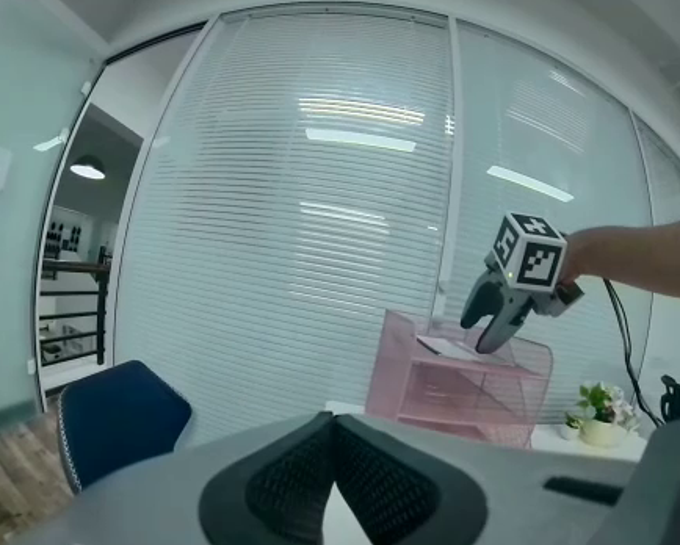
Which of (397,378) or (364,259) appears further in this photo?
(364,259)

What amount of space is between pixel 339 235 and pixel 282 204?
199mm

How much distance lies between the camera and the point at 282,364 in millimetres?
641

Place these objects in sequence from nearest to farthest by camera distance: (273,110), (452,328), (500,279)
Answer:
(500,279), (452,328), (273,110)

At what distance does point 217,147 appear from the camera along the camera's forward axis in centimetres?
74.1

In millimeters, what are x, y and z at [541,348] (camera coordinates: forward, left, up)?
(296, -320, -111)

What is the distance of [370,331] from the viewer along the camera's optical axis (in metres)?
0.639

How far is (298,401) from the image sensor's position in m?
0.625

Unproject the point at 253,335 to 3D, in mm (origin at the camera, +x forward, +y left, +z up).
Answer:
(655, 258, -185)

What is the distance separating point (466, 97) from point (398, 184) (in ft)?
1.553

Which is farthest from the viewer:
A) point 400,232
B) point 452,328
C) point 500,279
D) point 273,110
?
point 273,110

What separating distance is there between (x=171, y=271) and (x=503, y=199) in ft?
3.621

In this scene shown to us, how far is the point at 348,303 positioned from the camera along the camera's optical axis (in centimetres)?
65.2

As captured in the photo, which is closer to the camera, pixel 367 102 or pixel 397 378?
pixel 397 378

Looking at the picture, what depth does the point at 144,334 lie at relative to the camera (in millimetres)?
671

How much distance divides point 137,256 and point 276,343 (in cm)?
62.2

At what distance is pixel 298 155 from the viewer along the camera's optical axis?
2.364 ft

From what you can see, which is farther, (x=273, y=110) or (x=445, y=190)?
(x=273, y=110)

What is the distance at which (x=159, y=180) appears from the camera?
73.8 centimetres

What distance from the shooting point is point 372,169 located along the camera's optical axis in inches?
27.59

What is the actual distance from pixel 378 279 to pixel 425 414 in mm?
404

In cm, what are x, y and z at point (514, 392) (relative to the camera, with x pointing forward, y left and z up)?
(31.8, -30.1, -19.6)

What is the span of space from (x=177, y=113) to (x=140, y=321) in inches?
32.98
